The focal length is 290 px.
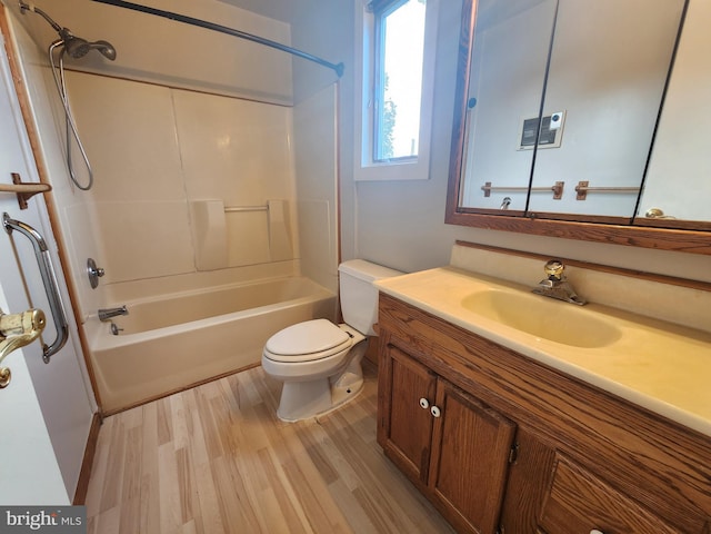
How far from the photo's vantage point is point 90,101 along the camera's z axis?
69.8 inches

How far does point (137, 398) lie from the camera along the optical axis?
5.29ft

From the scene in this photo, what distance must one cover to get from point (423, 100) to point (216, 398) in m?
1.90

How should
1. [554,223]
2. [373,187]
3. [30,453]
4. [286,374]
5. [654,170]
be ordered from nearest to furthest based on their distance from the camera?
1. [30,453]
2. [654,170]
3. [554,223]
4. [286,374]
5. [373,187]

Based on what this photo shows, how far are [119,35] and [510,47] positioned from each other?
87.9 inches

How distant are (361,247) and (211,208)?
1.23 m

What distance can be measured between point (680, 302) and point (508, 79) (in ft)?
2.91

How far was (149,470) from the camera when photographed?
49.4 inches

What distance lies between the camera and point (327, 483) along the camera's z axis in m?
1.20

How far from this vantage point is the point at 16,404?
22.0 inches

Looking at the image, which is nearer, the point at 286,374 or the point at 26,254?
the point at 26,254

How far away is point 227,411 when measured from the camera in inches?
61.9

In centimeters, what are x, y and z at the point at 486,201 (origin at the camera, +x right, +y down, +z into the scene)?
(53, -26, 118)

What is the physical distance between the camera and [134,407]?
1.59 metres

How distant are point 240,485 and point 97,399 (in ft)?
3.07

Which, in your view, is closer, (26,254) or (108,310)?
(26,254)

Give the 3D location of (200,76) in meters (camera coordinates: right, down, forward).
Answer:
(-1.09, -1.34, 2.04)

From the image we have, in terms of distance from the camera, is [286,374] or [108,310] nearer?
[286,374]

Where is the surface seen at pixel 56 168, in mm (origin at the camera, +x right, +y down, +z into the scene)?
(-1491, -490, 1449)

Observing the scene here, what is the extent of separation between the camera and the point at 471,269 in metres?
1.23

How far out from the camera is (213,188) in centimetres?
223

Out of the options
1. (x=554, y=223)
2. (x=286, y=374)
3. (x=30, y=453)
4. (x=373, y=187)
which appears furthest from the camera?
(x=373, y=187)

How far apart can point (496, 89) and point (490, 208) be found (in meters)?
0.45
